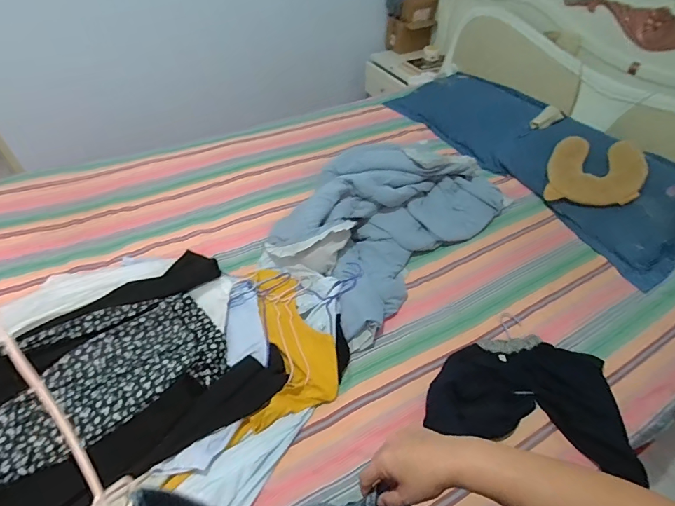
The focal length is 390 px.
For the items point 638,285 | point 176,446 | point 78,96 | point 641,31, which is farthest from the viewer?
point 78,96

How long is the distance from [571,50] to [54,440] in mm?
2511

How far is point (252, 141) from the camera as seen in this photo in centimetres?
184.2

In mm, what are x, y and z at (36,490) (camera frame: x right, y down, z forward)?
(-567, 453, 807)

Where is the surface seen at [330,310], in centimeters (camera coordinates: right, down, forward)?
(-1.5, 15.2, 105.2)

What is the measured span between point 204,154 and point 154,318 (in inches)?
37.36

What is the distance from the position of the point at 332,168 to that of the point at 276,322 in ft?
2.000

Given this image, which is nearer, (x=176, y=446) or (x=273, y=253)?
(x=176, y=446)

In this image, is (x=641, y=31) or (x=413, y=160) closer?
(x=413, y=160)

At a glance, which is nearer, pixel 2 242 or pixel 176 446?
pixel 176 446

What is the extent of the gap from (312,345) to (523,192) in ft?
3.448

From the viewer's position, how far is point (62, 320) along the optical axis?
103.1cm

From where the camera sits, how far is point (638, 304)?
120.0 cm

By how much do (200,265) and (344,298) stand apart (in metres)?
0.441

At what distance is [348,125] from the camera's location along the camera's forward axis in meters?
1.952

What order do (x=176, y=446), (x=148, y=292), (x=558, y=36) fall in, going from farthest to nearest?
(x=558, y=36) > (x=148, y=292) > (x=176, y=446)

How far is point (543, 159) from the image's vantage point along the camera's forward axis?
1747mm

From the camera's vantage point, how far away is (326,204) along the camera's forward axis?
1.171 meters

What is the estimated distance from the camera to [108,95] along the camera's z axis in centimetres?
223.7

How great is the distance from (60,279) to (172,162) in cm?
70.5

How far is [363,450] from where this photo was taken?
844 millimetres

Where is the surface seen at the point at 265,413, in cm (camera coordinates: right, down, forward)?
(-15.4, 35.1, 87.9)

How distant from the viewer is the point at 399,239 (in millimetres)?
1254
